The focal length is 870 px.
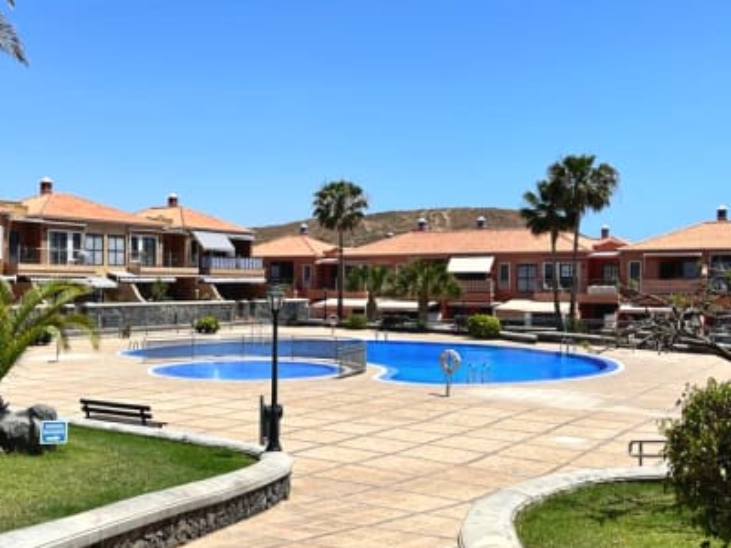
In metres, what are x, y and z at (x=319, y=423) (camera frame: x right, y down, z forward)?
(-1.05, 3.40, 19.87)

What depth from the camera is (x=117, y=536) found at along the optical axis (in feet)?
27.9

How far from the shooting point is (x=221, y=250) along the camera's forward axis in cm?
5988

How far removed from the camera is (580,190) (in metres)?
49.3

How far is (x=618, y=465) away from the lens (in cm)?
1603

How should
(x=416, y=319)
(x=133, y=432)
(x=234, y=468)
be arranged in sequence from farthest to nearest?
(x=416, y=319)
(x=133, y=432)
(x=234, y=468)

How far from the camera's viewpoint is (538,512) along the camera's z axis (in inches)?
395

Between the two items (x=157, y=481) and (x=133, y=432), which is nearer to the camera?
(x=157, y=481)

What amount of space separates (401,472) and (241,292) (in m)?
48.9

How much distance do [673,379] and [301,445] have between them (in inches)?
725

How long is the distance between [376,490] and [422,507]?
1.26 meters

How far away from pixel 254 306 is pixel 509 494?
48.0 meters

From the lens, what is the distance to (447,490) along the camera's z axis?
1347 centimetres

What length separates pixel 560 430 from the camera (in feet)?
64.4

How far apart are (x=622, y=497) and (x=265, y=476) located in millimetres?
4578

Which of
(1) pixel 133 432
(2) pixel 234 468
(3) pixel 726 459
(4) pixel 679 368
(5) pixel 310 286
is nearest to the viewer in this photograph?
(3) pixel 726 459

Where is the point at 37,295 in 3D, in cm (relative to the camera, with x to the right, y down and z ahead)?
(-526, 35, 1371)

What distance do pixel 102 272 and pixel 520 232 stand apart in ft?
96.7

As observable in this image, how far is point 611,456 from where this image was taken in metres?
16.8

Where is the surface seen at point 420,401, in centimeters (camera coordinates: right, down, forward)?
(148, 350, 2408)

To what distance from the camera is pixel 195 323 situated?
47.9 meters

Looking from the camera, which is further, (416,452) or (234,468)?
(416,452)

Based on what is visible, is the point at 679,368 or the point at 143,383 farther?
the point at 679,368
